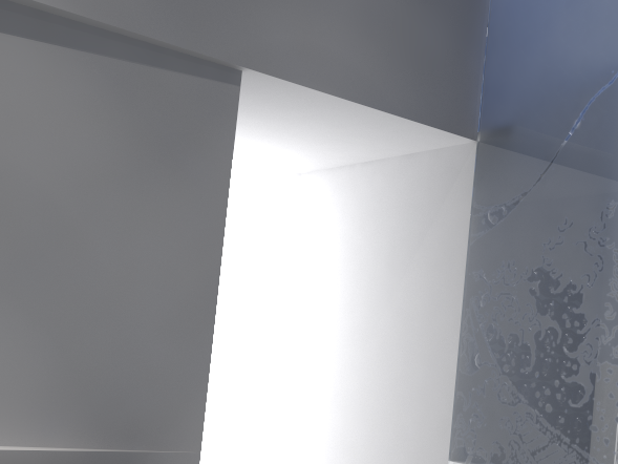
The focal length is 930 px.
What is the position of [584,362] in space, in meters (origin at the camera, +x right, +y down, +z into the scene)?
(0.80, 0.38, 2.72)

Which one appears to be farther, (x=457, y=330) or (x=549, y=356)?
(x=457, y=330)

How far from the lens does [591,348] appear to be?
271cm

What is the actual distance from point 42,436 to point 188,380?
0.43 m

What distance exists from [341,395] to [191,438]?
118cm

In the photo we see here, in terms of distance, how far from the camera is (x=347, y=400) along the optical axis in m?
3.61

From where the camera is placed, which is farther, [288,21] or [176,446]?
[288,21]

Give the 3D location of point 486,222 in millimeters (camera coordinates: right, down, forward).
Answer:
(591, -32, 3136)

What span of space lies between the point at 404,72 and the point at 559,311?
2.99 ft

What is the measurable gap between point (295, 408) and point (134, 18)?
1.95 meters

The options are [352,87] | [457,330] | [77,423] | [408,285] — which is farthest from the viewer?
[408,285]

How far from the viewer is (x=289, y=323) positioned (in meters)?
4.02

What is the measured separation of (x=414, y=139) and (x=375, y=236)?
0.48m

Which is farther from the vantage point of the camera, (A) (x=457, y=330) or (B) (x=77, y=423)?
(A) (x=457, y=330)

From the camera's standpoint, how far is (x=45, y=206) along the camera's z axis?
7.73 ft

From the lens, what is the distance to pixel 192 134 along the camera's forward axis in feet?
8.58

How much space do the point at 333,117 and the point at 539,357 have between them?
1.03 metres

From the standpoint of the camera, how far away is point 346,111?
3.05 metres

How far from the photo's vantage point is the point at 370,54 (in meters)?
2.99

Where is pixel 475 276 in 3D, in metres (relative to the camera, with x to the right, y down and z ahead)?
(0.56, 0.15, 3.13)

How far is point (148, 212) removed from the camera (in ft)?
8.28

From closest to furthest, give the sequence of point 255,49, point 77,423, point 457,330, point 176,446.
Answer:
point 77,423, point 176,446, point 255,49, point 457,330

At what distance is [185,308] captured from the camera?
101 inches
